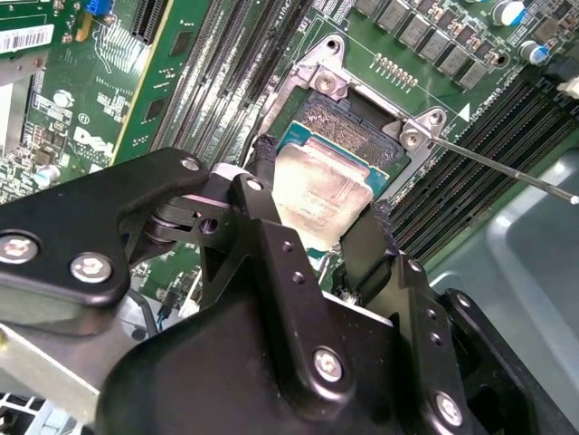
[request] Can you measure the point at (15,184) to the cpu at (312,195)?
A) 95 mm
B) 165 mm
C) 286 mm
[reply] B
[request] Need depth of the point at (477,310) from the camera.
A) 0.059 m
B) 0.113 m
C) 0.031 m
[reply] B
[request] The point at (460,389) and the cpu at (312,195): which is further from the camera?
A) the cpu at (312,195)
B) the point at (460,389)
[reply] A
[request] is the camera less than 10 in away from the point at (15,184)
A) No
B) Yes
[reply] B
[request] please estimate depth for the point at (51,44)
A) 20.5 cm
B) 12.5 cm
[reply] B
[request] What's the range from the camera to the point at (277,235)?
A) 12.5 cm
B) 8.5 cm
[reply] B
